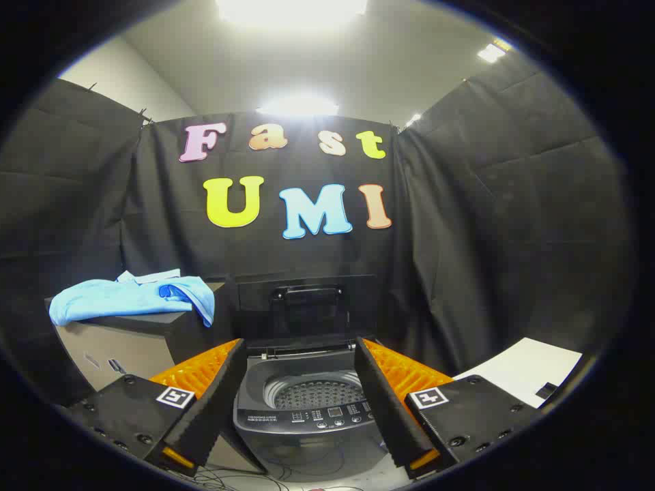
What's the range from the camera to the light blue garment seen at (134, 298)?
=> approximately 10.2 inches
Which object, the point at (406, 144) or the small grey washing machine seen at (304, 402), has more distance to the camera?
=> the point at (406, 144)
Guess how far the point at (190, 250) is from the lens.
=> approximately 37.5 inches
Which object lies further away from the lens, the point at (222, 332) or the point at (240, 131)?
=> the point at (240, 131)
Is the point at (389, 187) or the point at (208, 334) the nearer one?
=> the point at (208, 334)
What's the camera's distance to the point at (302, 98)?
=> approximately 95.9 inches
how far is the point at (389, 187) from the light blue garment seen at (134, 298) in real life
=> approximately 52.4 inches
